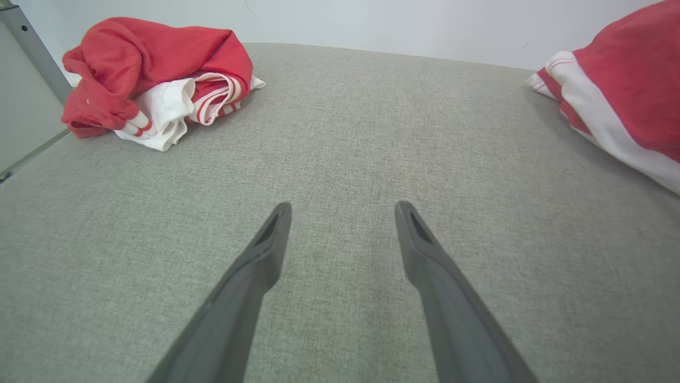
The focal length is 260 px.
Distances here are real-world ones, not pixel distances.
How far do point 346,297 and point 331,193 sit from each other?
0.235 ft

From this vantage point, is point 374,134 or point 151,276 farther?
point 374,134

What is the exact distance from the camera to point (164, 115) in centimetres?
20.2

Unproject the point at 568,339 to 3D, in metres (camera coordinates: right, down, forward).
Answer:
(0.122, 0.073, 0.131)

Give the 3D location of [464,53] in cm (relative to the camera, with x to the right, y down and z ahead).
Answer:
(26.7, -32.2, 54.0)

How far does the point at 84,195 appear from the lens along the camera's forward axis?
0.183m

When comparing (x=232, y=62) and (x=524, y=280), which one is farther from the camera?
(x=232, y=62)

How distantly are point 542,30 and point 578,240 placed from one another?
0.553 m

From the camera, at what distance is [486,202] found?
177 mm

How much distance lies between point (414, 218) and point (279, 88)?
0.243 meters

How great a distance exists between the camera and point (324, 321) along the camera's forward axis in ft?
0.450

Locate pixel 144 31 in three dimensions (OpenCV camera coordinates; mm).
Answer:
(-176, -155, 220)

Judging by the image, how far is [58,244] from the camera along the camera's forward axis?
6.28 inches

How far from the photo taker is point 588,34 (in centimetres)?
47.4

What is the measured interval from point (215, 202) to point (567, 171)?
0.879ft

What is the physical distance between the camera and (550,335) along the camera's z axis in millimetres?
132

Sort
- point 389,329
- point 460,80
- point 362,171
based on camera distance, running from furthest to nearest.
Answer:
point 460,80 → point 362,171 → point 389,329

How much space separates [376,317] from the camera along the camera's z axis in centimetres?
13.8

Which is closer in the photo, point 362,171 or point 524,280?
point 524,280

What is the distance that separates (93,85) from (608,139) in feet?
1.289

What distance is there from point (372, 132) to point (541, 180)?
136 mm

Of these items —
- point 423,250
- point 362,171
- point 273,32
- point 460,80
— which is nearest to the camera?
point 423,250

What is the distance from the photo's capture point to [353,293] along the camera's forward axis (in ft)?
0.475
